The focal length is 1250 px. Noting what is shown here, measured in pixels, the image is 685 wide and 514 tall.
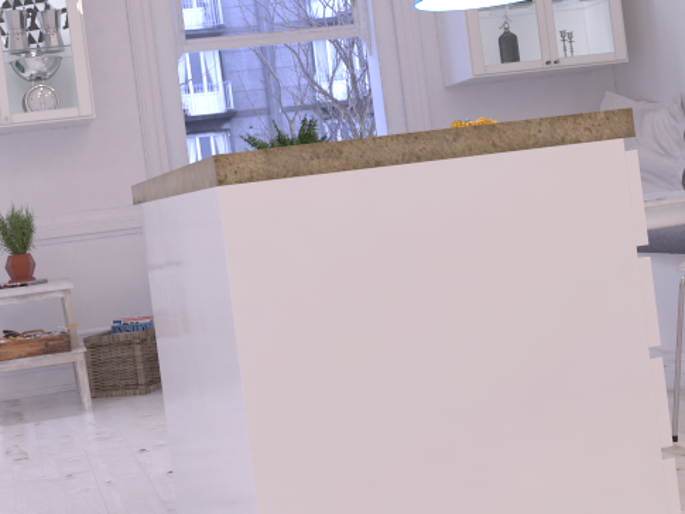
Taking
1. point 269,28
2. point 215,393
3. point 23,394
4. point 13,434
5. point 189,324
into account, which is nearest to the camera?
point 215,393

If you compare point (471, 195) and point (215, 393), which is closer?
point (471, 195)

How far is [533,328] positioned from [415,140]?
333 mm

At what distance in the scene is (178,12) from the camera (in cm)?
614

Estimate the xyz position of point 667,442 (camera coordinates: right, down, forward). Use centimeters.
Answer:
(49, 28, 196)

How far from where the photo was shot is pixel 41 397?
5718mm

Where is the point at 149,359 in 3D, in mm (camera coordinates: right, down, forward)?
(-854, 451, 5502)

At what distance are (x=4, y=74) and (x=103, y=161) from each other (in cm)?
71

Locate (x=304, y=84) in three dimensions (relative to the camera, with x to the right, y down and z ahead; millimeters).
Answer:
(-295, -1334, 9606)

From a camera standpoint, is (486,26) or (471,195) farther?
(486,26)

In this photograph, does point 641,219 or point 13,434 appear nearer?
point 641,219

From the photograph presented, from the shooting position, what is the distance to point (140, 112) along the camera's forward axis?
595cm

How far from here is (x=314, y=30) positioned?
6.33m

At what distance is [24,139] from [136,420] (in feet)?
5.68

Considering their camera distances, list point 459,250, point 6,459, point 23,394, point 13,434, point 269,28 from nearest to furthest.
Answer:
point 459,250, point 6,459, point 13,434, point 23,394, point 269,28

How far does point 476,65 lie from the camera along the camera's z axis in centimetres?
600

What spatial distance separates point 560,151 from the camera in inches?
75.0

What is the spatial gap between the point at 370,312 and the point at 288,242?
0.16 m

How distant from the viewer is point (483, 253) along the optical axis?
6.16 feet

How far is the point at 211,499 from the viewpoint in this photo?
88.3 inches

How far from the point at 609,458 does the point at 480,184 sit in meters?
0.46

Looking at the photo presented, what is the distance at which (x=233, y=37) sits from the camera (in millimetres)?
6220

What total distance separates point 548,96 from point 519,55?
1.77 ft
